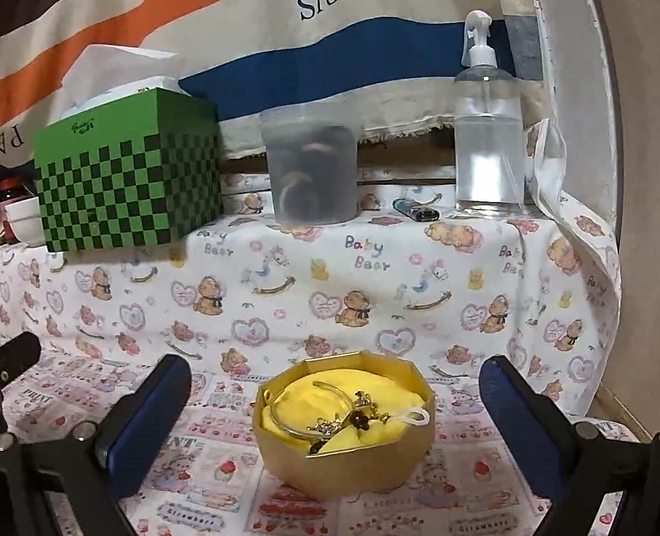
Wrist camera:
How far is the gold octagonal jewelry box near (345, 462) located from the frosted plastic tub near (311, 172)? 0.219 metres
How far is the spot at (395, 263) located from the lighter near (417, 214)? 0.050 metres
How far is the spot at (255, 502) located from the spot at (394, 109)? 0.331 metres
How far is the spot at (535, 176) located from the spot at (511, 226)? 0.063 metres
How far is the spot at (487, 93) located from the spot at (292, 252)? 0.235 metres
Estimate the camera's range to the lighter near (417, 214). 0.283 metres
